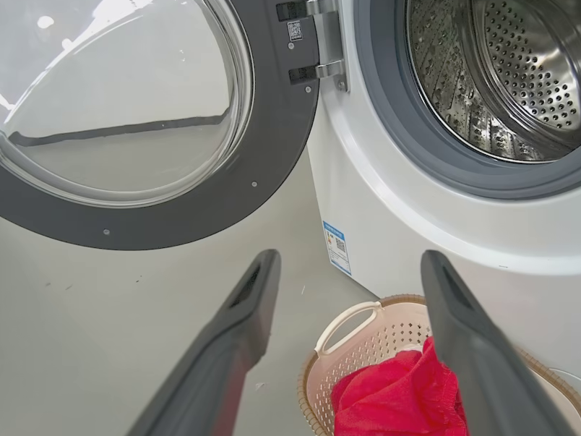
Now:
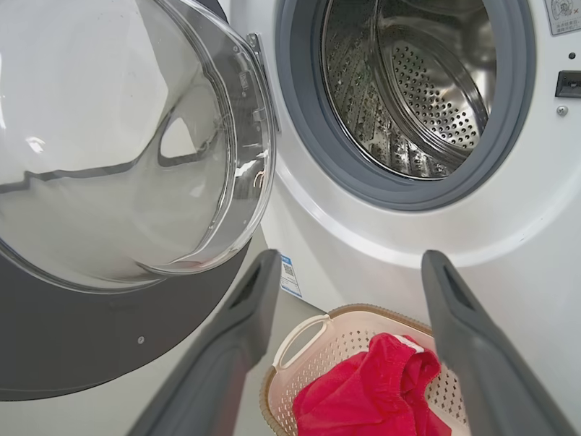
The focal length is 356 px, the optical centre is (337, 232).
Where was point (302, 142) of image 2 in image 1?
[373, 105]
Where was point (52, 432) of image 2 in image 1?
[98, 375]
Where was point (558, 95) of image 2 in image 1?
out of view
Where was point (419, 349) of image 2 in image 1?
hidden
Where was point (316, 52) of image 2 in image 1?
out of view
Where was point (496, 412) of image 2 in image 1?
on the gripper
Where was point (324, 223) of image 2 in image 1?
[387, 201]
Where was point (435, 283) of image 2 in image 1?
on the gripper
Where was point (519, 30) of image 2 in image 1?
out of view
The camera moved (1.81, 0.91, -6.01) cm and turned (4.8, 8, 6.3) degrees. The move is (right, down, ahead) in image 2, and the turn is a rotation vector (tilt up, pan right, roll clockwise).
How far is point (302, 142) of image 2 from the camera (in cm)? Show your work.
Match in image 1: (373, 105)
Lens distortion: small
With the camera's turn undone = (373, 105) rotated by (-4.8, -8, -6.3) degrees = (311, 138)
Disparity in x = 311 - 302 = 9 px, too small to triangulate
Depth by eye ≈ 56.6 cm
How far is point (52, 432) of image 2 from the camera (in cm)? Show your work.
Match in image 1: (98, 375)
Lens distortion: too large to triangulate
Depth by eye ≈ 64.2 cm
